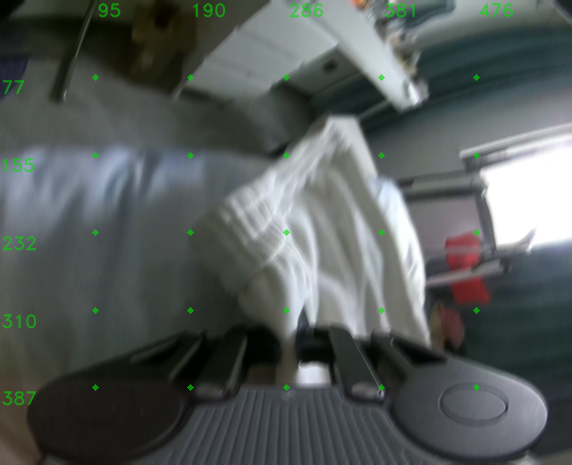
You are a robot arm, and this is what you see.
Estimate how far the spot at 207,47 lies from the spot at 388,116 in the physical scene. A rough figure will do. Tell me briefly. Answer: Estimated: 1.3 m.
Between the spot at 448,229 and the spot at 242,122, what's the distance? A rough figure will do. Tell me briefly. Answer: ~1.4 m
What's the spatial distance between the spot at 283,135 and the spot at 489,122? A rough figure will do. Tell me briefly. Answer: Roughly 1.4 m in a straight line.
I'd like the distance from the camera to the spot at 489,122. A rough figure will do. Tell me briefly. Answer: About 1.3 m from the camera.
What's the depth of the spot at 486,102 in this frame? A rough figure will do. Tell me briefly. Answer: Estimated at 1.2 m.
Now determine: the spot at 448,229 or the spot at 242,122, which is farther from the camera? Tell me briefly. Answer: The spot at 448,229, I'd say.
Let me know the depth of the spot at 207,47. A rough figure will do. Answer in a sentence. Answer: The camera is 0.8 m from the spot at 207,47.
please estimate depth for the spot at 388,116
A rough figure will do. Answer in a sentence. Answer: I'd estimate 1.6 m.
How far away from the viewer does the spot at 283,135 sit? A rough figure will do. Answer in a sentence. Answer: The camera is 1.5 m from the spot at 283,135.
